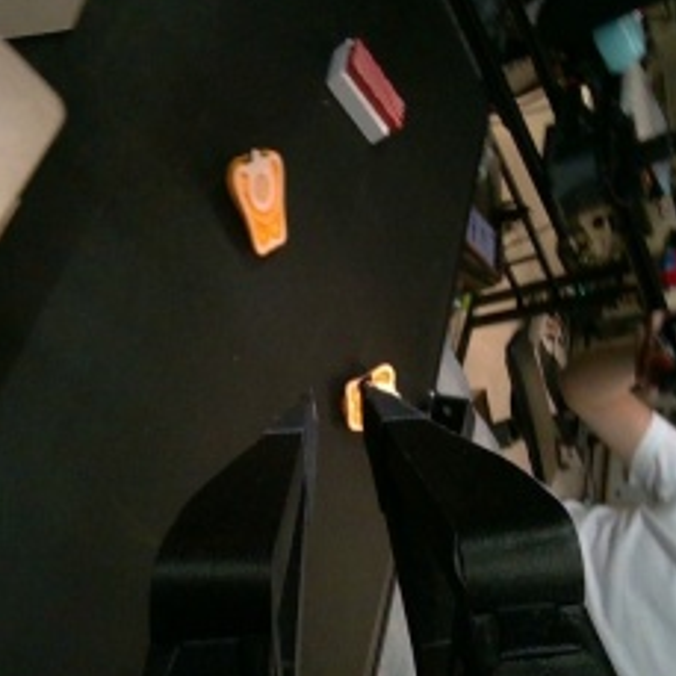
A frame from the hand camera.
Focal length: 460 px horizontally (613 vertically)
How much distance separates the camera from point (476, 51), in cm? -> ~63.1cm.
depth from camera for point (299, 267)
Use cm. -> ~39.3cm.
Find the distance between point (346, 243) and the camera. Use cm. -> ~43.4cm.
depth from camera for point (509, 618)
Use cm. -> ~7.1cm.
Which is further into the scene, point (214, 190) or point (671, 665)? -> Point (671, 665).
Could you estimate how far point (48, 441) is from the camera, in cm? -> ~25.7cm.
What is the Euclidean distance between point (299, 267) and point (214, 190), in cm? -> ~8.7cm.
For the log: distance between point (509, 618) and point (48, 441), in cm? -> ~26.7cm.
